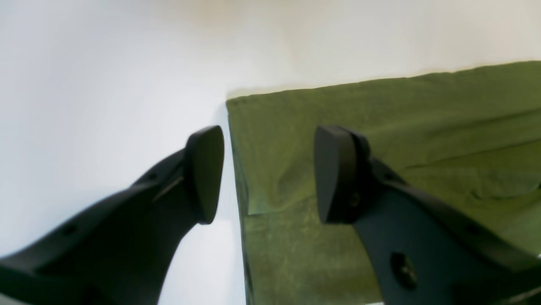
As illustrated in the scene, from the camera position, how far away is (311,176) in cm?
20.4

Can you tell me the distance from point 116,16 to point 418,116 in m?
0.297

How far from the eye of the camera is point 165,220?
0.077 meters

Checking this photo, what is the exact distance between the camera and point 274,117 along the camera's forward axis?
0.206 meters

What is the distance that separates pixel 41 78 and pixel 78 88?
3.4 cm

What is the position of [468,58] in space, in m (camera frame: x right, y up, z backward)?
(0.201, 0.100, -0.236)

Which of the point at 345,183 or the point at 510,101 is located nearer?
the point at 345,183

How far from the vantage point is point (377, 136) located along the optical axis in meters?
0.210

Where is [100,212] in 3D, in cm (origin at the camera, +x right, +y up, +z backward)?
(-4.7, -1.5, -6.1)

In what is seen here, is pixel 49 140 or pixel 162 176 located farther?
pixel 49 140

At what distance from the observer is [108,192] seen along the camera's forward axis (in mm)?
191

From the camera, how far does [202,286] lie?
189 mm

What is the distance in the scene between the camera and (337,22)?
0.226 metres

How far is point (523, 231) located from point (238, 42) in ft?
1.078

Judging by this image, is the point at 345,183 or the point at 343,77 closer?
the point at 345,183

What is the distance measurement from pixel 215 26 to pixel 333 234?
21.9 cm

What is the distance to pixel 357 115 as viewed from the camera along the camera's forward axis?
0.213 m

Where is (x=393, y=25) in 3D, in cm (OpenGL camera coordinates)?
(12.0, 13.1, -23.2)

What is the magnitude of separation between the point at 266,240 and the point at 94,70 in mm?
213

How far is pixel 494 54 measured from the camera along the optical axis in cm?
23.9

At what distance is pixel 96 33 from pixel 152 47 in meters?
0.052
